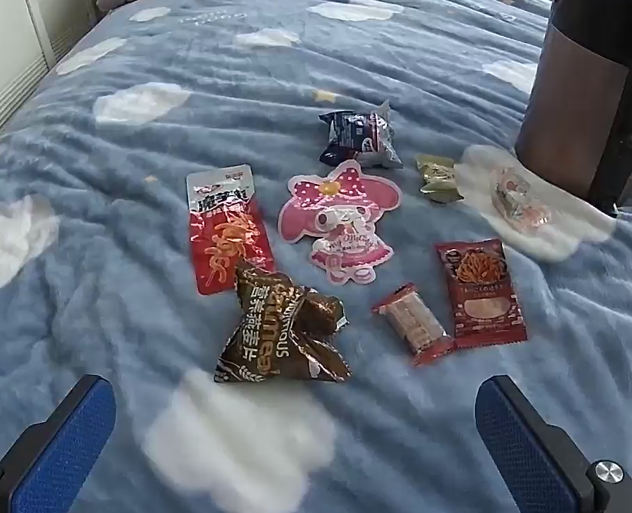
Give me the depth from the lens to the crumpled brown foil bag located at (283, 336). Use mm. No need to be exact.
259 millimetres

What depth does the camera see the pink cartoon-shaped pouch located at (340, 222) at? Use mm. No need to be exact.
342 millimetres

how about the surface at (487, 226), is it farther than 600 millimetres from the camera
no

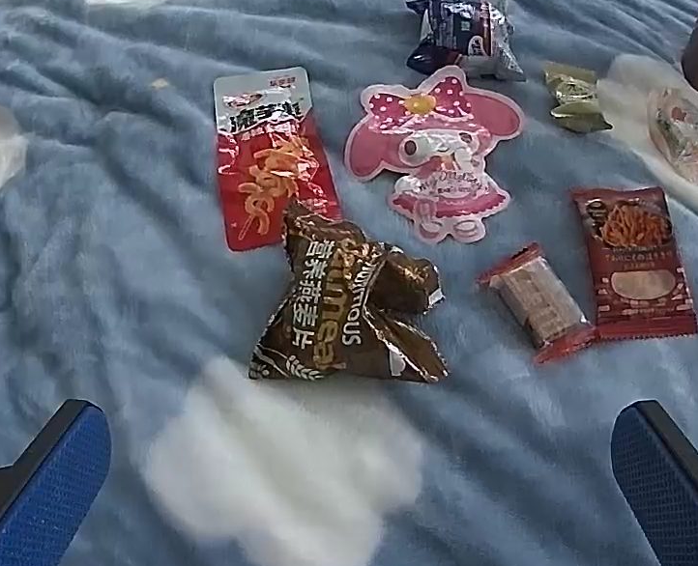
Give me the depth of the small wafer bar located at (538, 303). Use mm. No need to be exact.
269 millimetres

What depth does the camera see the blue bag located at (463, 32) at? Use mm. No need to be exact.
349 millimetres

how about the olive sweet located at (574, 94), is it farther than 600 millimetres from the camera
no

